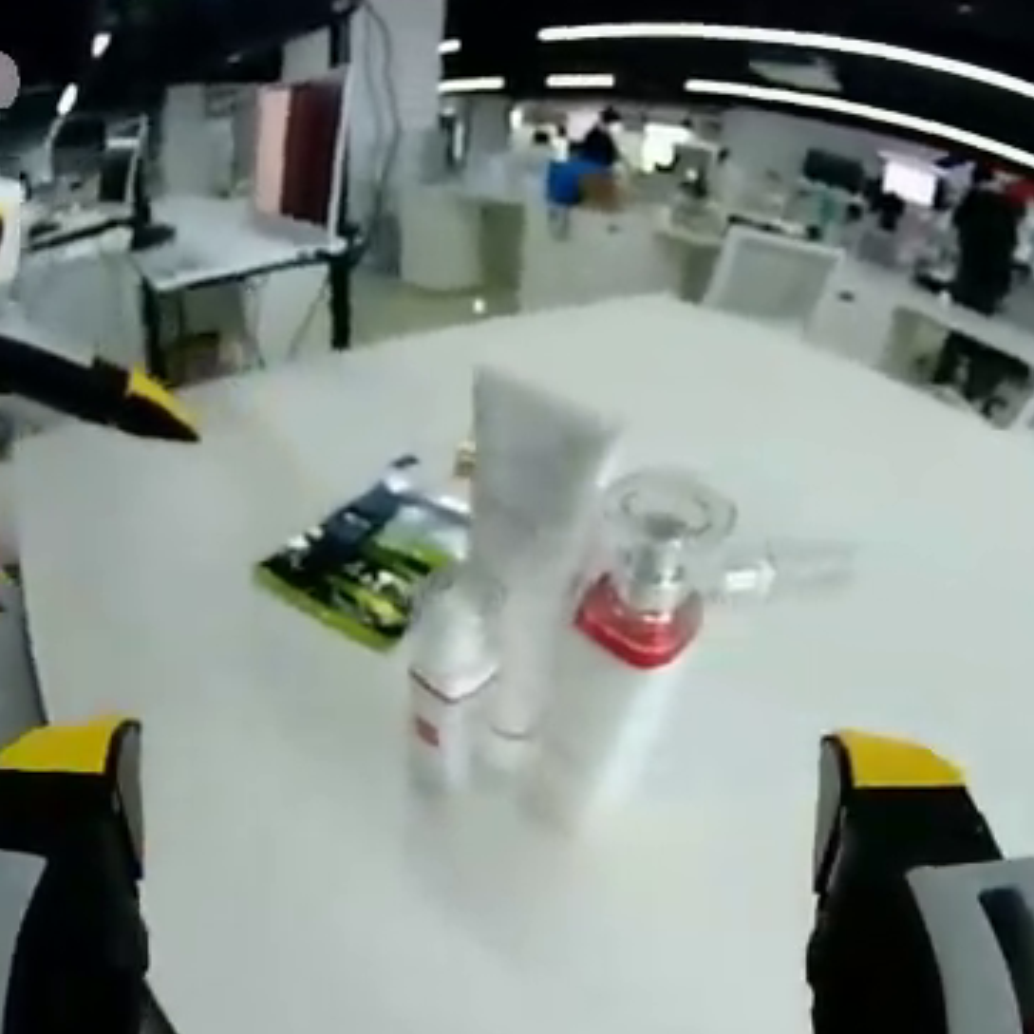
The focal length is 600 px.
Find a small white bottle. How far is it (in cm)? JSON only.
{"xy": [451, 670], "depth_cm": 20.8}
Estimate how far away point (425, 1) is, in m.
3.824
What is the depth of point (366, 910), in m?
0.197
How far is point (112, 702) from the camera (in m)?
0.273
